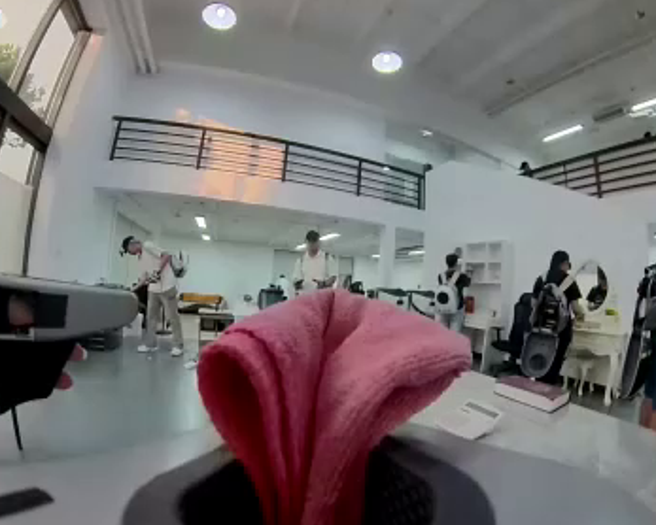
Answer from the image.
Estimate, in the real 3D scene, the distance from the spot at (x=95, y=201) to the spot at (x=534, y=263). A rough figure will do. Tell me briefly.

Roughly 7.0 m in a straight line.

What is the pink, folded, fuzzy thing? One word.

Cloth

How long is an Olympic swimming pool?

An Olympic swimming pool is 50 metres long.

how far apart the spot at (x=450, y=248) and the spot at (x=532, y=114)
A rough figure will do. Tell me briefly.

Estimated: 4.8 m.

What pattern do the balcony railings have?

They have dark parallel bars running lengthwise between upright posts.

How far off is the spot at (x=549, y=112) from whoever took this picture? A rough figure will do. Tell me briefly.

Depth: 5.8 m.

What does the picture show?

A folded cloth stands in front of the camera in a bright, high-ceilinged room where several people are standing, some wearing backpacks.

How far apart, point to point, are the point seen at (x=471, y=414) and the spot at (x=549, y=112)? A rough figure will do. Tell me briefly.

Straight line: 8.4 m.

